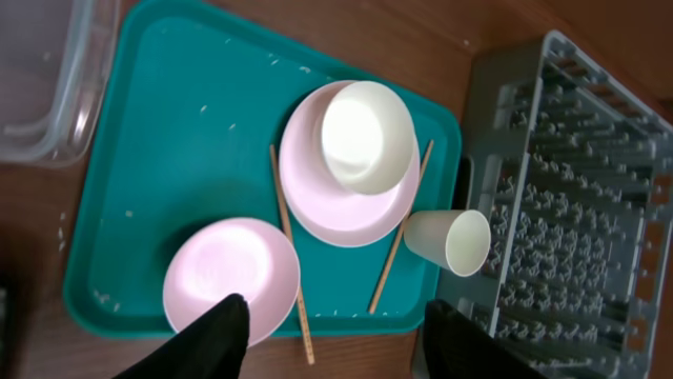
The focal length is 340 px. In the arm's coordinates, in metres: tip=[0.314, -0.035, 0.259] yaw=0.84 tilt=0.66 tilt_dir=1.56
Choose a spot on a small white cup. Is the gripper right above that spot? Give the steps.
Small white cup: at (447, 235)
Where the gripper would land: (196, 214)
Error right in the picture ≈ 0.247 m
Error up in the picture ≈ -0.025 m
Picture right, in the arm's axes = (cos(yaw), sin(yaw)) = (cos(0.84), sin(0.84)) = (0.667, 0.745)
Picture up, in the arm's axes = (-sin(yaw), cos(yaw)) = (-0.745, 0.667)
Move = error right × picture right + error up × picture up = 0.247 × (0.667, 0.745) + (-0.025) × (-0.745, 0.667) = (0.183, 0.167) m
Goal = tip + move = (0.314, -0.035) + (0.183, 0.167) = (0.497, 0.132) m
Length of the move = √(0.183² + 0.167²) = 0.248 m
Lined up (within 0.02 m)? 0.248 ≥ 0.02, so no
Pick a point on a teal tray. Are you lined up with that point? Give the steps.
Teal tray: at (213, 78)
Where the gripper would land: (196, 214)
Error right in the picture ≈ 0.016 m
Error up in the picture ≈ 0.130 m
Picture right, in the arm's axes = (cos(yaw), sin(yaw)) = (cos(0.84), sin(0.84)) = (0.667, 0.745)
Picture up, in the arm's axes = (-sin(yaw), cos(yaw)) = (-0.745, 0.667)
Move = error right × picture right + error up × picture up = 0.016 × (0.667, 0.745) + 0.130 × (-0.745, 0.667) = (-0.086, 0.099) m
Goal = tip + move = (0.314, -0.035) + (-0.086, 0.099) = (0.228, 0.064) m
Length of the move = √((-0.086)² + 0.099²) = 0.131 m
Lined up (within 0.02 m)? 0.131 ≥ 0.02, so no
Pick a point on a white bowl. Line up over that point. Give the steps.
White bowl: at (368, 136)
Where the gripper would land: (196, 214)
Error right in the picture ≈ 0.189 m
Error up in the picture ≈ 0.085 m
Picture right, in the arm's axes = (cos(yaw), sin(yaw)) = (cos(0.84), sin(0.84)) = (0.667, 0.745)
Picture up, in the arm's axes = (-sin(yaw), cos(yaw)) = (-0.745, 0.667)
Move = error right × picture right + error up × picture up = 0.189 × (0.667, 0.745) + 0.085 × (-0.745, 0.667) = (0.063, 0.198) m
Goal = tip + move = (0.314, -0.035) + (0.063, 0.198) = (0.377, 0.163) m
Length of the move = √(0.063² + 0.198²) = 0.208 m
Already lined up (within 0.02 m)? 0.208 ≥ 0.02, so no
